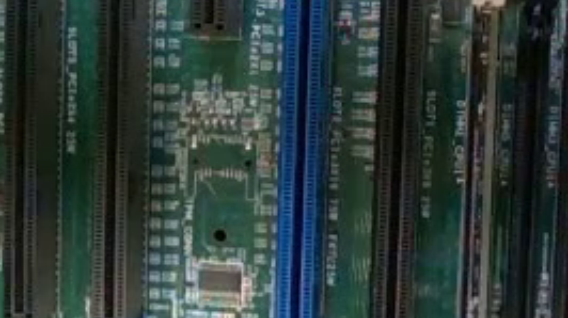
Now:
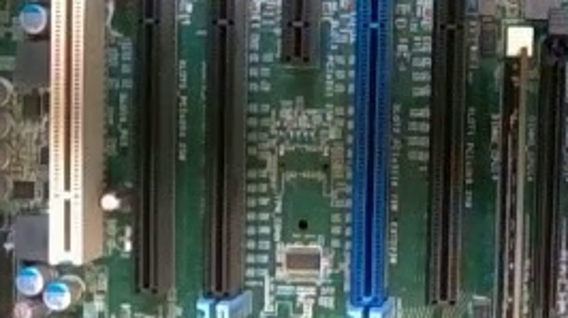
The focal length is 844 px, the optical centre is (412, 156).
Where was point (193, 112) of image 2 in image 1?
[84, 92]
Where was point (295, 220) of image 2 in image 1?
[210, 230]
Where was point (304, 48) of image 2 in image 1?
[217, 12]
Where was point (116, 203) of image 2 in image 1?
out of view
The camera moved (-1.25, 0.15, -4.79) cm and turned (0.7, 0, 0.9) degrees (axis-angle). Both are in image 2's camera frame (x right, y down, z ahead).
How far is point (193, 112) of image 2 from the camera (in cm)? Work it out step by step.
In image 1: (84, 92)
Lens distortion: small
Without the rotation = (84, 92) rotated by (-0.7, 0, -0.9) degrees = (83, 108)
Shift in x = 83 − 193 = -110 px
Pixels from centre = 83 − 412 = -329 px
Depth = (focal length × move right − pixels from centre × move ahead) / shift = (844 × (-1.25) − (-329) × (-4.79)) / (-110) = (-1055 − 1575.91) / (-110) = -2630.91 / (-110) = 23.9 cm
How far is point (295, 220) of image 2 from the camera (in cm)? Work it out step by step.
In image 1: (210, 230)
Lens distortion: small
Without the rotation = (210, 230) rotated by (-0.7, 0, -0.9) degrees = (211, 244)
Shift in x = 211 − 295 = -84 px
Pixels from centre = 211 − 412 = -201 px
Depth = (focal length × move right − pixels from centre × move ahead) / shift = (844 × (-1.25) − (-201) × (-4.79)) / (-84) = (-1055 − 962.79) / (-84) = -2017.79 / (-84) = 24.0 cm
